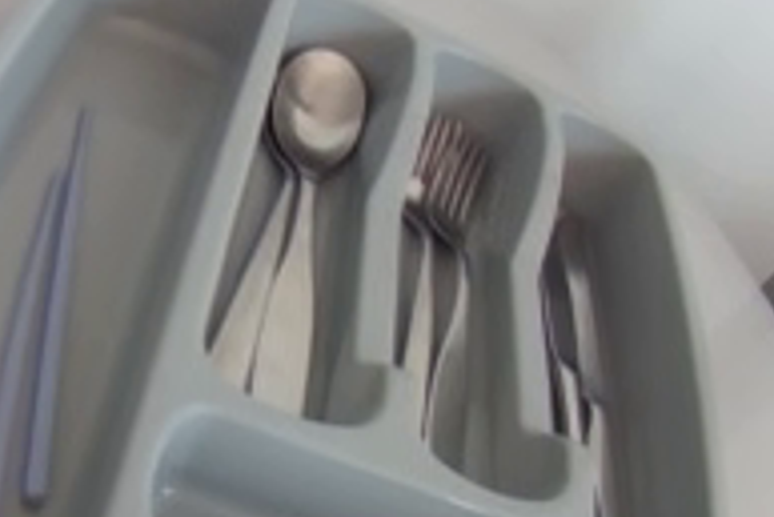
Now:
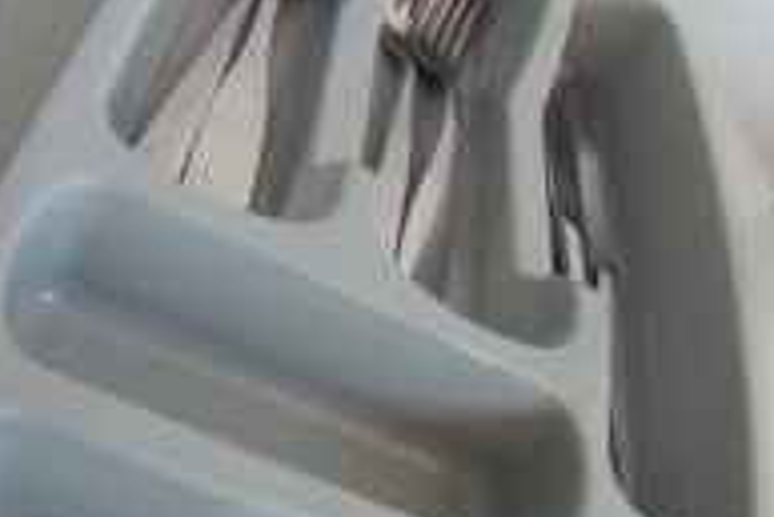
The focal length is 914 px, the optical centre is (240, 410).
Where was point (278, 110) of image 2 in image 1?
[321, 297]
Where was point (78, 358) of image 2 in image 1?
out of view
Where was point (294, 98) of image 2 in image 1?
[333, 283]
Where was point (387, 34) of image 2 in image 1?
[406, 209]
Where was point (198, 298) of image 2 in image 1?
[282, 487]
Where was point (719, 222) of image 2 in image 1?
[690, 359]
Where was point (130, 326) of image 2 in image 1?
[230, 508]
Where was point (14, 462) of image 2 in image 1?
out of view
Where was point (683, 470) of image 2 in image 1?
out of view
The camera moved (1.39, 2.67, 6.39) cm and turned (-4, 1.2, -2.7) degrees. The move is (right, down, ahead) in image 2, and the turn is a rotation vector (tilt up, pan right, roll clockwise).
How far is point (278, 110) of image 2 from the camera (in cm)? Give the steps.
Same point in image 1: (321, 297)
Lens distortion: too large to triangulate
Depth ~ 26.4 cm
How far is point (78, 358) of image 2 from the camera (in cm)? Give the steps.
Same point in image 1: out of view, so can't triangulate
Depth ~ 18.4 cm
